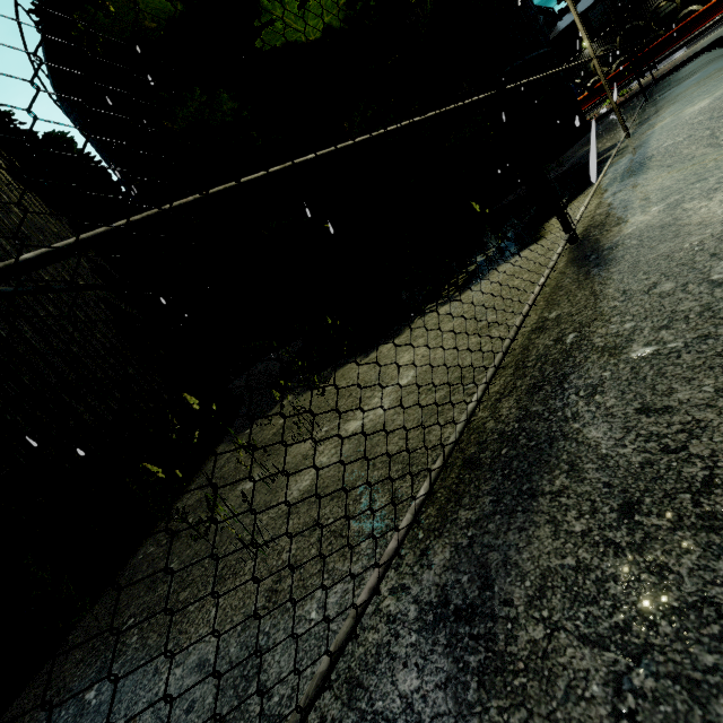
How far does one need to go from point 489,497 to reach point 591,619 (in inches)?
20.6

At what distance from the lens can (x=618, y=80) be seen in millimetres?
30688

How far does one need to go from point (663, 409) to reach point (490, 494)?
697 millimetres

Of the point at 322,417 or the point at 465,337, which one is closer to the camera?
the point at 465,337

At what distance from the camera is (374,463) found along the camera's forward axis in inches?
86.4

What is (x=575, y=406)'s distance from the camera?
1574mm

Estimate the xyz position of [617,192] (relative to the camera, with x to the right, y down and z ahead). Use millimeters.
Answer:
(2817, -1860, 3980)

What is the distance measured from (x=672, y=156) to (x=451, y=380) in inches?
171

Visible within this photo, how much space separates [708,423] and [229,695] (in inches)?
77.6

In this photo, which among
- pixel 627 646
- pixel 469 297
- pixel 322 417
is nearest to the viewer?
pixel 627 646

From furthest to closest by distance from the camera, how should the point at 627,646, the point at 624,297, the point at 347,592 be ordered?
1. the point at 624,297
2. the point at 347,592
3. the point at 627,646

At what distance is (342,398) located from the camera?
12.2 feet

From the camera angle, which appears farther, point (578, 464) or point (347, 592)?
point (347, 592)

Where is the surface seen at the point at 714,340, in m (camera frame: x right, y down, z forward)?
(1.42, -0.08, 1.46)

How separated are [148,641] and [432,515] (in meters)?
1.85

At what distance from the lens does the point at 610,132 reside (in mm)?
8758

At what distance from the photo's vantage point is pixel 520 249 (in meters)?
4.48

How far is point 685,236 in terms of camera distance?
227cm

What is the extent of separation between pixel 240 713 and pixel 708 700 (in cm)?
138

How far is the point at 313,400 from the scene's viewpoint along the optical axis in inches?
172

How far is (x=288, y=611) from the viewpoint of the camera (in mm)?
1566

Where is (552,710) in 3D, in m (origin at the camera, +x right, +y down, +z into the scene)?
(0.43, 0.79, 0.82)
